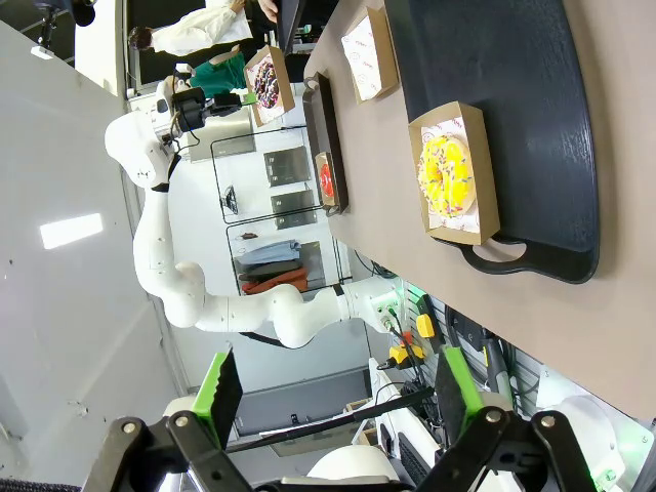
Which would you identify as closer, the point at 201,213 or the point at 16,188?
the point at 16,188

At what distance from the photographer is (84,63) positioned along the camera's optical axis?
3.387 metres

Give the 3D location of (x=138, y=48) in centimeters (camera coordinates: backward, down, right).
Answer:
(-210.5, -146.4, -137.7)

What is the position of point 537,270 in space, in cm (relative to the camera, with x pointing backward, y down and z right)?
(-28.1, 1.3, 17.3)

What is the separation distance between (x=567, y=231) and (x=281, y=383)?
4794mm

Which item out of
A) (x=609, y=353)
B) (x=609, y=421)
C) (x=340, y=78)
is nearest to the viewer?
(x=609, y=353)

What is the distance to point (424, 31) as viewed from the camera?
1.295ft

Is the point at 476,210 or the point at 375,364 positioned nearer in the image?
the point at 476,210

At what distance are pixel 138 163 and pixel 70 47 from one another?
458.9 cm

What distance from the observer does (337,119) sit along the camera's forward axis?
88.4cm

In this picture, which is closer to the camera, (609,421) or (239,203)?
(609,421)

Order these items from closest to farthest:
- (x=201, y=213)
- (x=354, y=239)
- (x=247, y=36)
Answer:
(x=354, y=239) < (x=247, y=36) < (x=201, y=213)

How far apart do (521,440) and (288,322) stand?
3.249ft

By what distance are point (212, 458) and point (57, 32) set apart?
5505 millimetres

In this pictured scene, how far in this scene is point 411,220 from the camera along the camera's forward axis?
0.594 metres

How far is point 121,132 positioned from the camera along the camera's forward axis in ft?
2.084

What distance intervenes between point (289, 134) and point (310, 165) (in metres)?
0.456

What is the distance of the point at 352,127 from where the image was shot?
2.600 feet

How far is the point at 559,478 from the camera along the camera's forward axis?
0.207 ft

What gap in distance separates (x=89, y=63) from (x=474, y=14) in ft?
15.962

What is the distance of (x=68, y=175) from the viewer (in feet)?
7.935

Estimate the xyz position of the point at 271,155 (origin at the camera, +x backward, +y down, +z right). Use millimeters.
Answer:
(-4324, -1197, -742)

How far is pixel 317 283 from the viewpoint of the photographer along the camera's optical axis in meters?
4.608
